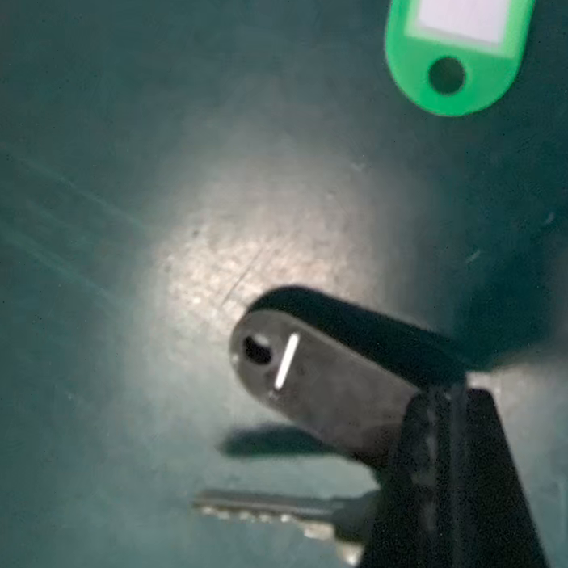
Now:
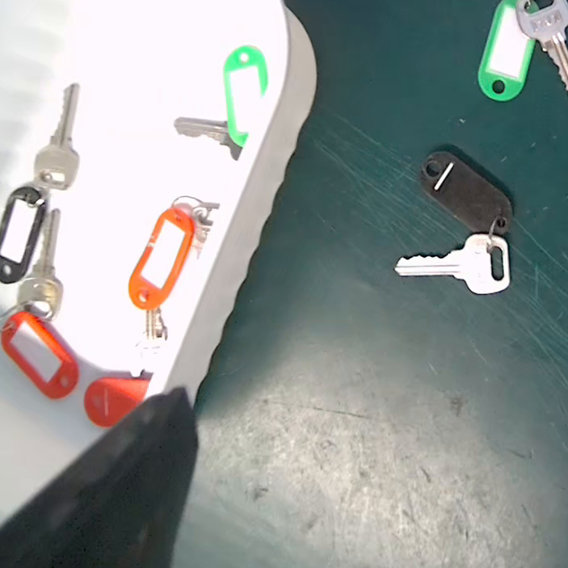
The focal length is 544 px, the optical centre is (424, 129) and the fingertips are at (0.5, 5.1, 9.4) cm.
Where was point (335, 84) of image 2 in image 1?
[8, 90]
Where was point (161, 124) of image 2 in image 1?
out of view
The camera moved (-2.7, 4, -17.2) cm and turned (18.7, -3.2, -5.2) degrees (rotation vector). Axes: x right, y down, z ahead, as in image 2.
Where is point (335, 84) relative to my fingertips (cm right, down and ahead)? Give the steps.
Match in image 1: (8, 90)
Lens distortion: small
With the camera's turn undone = (8, 90) rotated by (-18.7, 3.2, 5.2) degrees = (44, 232)
Parallax in x = 44 - 335 = -291 px
Pixels from centre = 44 - 424 = -380 px
Depth = (focal length * move right - pixels from centre * move ahead) / parallax = (544 * (-2.7) - (-380) * (-17.2)) / (-291) = (-1468.8 - 6536) / (-291) = -8004.8 / (-291) = 27.5 cm
Right of the camera ~ -4.5 cm
Down from the camera ~ -2.1 cm
Offset = (right, down, depth) - fingertips = (-4.5, -2.1, 27.5) - (0.5, 5.1, 9.4) = (-5.0, -7.2, 18.1) cm
Between the fingers? no
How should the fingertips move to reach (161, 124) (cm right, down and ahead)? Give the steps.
Match in image 1: out of view, so can't triangulate
Depth ~ 28.4 cm
Right of the camera = (x - centre x) * depth / focal length = (161 - 424) * 28.4 / 544 = -13.7 cm
Down from the camera = (y - centre y) * depth / focal length = (124 - 129) * 28.4 / 544 = -0.3 cm
Offset = (right, down, depth) - fingertips = (-13.7, -0.3, 28.4) - (0.5, 5.1, 9.4) = (-14.2, -5.4, 19.0) cm
Between the fingers? no
